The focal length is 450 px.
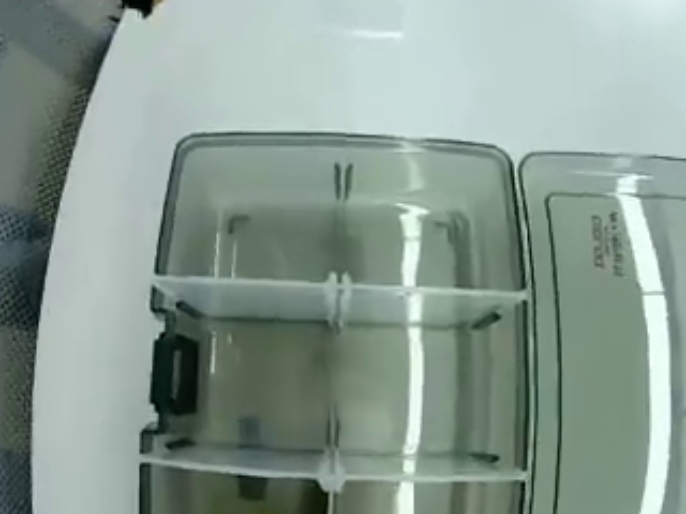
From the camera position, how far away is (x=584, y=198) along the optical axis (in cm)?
15.2

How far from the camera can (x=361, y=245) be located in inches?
7.31

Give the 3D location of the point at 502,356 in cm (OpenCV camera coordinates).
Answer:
(5.5, 3.3, 14.5)

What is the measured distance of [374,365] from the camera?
0.171 m

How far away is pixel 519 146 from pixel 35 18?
27.2 centimetres

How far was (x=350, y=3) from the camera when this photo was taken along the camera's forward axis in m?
0.237

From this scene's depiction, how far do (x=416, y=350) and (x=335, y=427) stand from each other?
0.044m

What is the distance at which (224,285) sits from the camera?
0.129 metres

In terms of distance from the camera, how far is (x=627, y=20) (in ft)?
0.832

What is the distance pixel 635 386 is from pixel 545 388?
3.5 centimetres

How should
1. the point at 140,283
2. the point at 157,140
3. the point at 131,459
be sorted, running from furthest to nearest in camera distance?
1. the point at 157,140
2. the point at 140,283
3. the point at 131,459

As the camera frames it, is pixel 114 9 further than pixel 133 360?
Yes

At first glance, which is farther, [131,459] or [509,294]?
[131,459]

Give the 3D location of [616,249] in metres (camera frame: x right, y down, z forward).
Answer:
(0.100, -0.006, 0.144)

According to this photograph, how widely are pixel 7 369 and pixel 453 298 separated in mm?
211

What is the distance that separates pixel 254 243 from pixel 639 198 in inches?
6.16

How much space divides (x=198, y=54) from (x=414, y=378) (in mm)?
198

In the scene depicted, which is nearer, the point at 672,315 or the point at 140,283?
the point at 672,315

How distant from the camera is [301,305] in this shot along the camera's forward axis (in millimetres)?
151

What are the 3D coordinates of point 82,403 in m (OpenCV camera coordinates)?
(-0.111, 0.060, 0.163)

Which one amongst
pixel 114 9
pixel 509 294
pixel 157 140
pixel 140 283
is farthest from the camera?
pixel 114 9

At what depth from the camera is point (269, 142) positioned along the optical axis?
0.151 metres

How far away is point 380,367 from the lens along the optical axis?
0.170 meters
